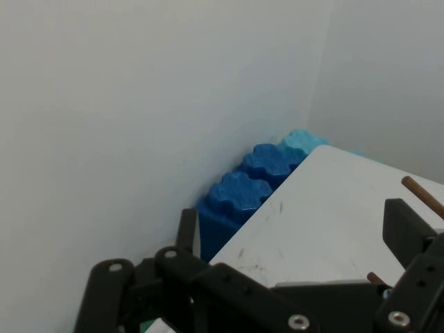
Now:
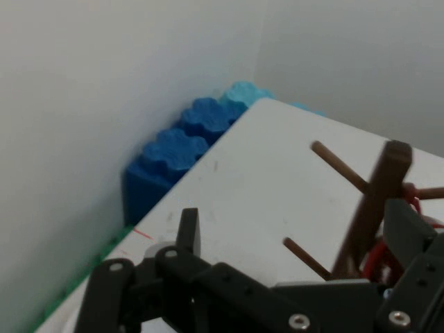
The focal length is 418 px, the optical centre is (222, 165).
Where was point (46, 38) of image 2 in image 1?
[141, 87]
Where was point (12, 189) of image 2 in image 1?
[101, 222]
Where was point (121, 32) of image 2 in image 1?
[199, 83]
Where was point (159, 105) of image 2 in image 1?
[225, 150]
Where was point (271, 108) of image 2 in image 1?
[331, 154]
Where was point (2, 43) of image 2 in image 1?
[108, 91]
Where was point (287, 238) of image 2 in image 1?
[371, 273]
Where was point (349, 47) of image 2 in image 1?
[405, 97]
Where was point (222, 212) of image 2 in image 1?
[290, 252]
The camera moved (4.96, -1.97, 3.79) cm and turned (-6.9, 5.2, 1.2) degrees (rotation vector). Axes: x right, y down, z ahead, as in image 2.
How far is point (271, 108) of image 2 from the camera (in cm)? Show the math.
Same point in image 1: (331, 154)
Lens distortion: small
Corrected for the turn = (331, 154) rotated by (6.9, -5.2, -1.2) degrees = (291, 102)
Shift in x = 291 − 271 = 20 px
Pixels from centre = 291 − 222 = 69 px
Depth = (focal length × move right − pixels from centre × move ahead) / shift = (418 × 4.96 − 69 × 3.79) / 20 = (2073.28 − 261.51) / 20 = 1811.77 / 20 = 90.6 cm
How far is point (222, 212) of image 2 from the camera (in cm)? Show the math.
Same point in image 1: (290, 252)
Lens distortion: small
Corrected for the turn = (290, 252) rotated by (6.9, -5.2, -1.2) degrees = (252, 199)
Shift in x = 252 − 222 = 30 px
Pixels from centre = 252 − 222 = 30 px
Depth = (focal length × move right − pixels from centre × move ahead) / shift = (418 × 4.96 − 30 × 3.79) / 30 = (2073.28 − 113.7) / 30 = 1959.58 / 30 = 65.3 cm
